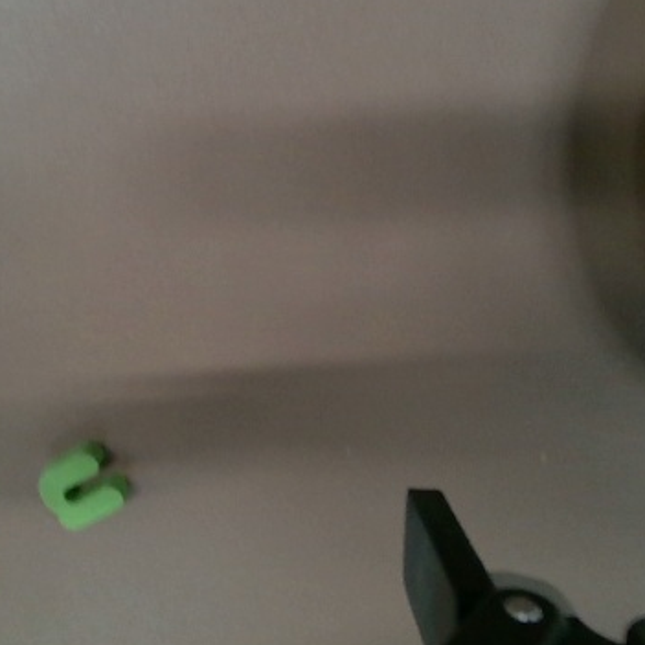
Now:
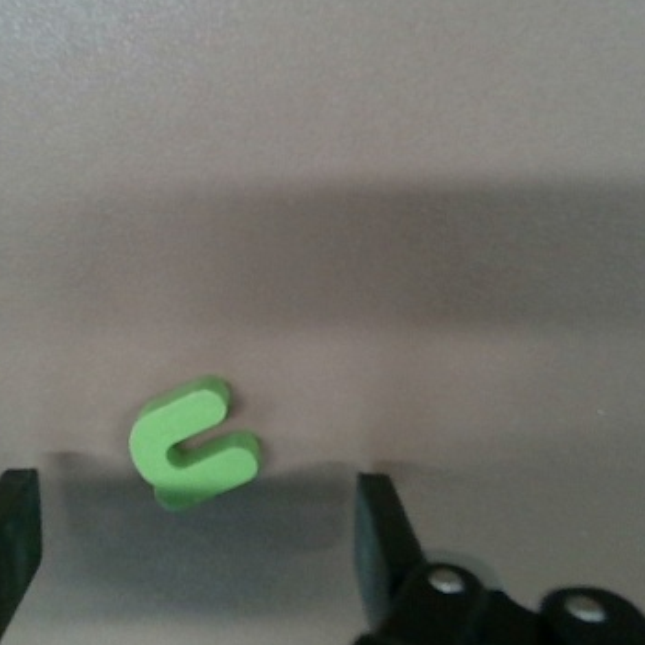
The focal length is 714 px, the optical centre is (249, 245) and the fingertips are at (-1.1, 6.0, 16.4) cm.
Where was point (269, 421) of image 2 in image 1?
[131, 467]
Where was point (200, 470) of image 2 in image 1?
[87, 504]
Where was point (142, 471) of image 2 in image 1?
[49, 506]
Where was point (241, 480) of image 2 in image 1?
[114, 508]
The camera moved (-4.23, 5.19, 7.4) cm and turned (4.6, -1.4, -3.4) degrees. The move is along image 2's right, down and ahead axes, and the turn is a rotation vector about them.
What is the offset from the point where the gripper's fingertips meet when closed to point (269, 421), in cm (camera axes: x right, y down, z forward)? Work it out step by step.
Same point in image 1: (131, 467)
Lens distortion: small
With the camera's turn undone = (131, 467) rotated by (-4.6, 1.4, 3.4) degrees = (131, 523)
Shift in x = 131 - 269 = -138 px
Pixels from centre = 131 - 249 = -118 px
Depth = (focal length · move right - pixels from centre · move ahead) / shift = (714 · (-4.23) - (-118) · 7.4) / (-138) = (-3020.22 - (-873.2)) / (-138) = -2147.02 / (-138) = 15.6 cm
Right of the camera = (x - centre x) · depth / focal length = (269 - 249) · 15.6 / 714 = 0.4 cm
Down from the camera = (y - centre y) · depth / focal length = (421 - 245) · 15.6 / 714 = 3.8 cm
From the fingertips = (right, down, depth) - fingertips = (0.4, 3.8, 15.6) - (-1.1, 6.0, 16.4) = (1.5, -2.2, -0.8) cm
Between the fingers? no
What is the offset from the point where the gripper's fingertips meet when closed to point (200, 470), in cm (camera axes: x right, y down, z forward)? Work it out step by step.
Same point in image 1: (87, 504)
Lens distortion: small
With the camera's turn undone = (87, 504) rotated by (-4.6, 1.4, 3.4) degrees = (83, 559)
Shift in x = 83 - 200 = -117 px
Pixels from centre = 83 - 249 = -166 px
Depth = (focal length · move right - pixels from centre · move ahead) / shift = (714 · (-4.23) - (-166) · 7.4) / (-117) = (-3020.22 - (-1228.4)) / (-117) = -1791.82 / (-117) = 15.3 cm
Right of the camera = (x - centre x) · depth / focal length = (200 - 249) · 15.3 / 714 = -1.1 cm
Down from the camera = (y - centre y) · depth / focal length = (470 - 245) · 15.3 / 714 = 4.8 cm
From the fingertips = (right, down, depth) - fingertips = (-1.1, 4.8, 15.3) - (-1.1, 6.0, 16.4) = (0.0, -1.2, -1.1) cm
Between the fingers? maybe
